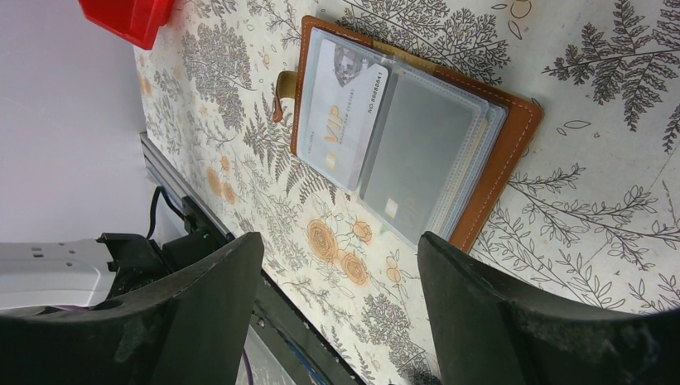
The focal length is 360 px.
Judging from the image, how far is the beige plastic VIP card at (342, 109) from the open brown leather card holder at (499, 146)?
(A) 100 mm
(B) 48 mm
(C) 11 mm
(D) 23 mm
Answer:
A
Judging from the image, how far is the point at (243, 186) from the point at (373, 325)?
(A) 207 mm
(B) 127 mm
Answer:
A
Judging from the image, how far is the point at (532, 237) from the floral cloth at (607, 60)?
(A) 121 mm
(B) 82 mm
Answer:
B
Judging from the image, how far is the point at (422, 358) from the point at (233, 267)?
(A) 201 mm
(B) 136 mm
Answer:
A
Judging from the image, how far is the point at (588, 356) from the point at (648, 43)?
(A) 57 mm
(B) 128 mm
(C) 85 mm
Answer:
B
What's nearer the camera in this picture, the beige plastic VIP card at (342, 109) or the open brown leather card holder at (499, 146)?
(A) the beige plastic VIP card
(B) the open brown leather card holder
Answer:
B
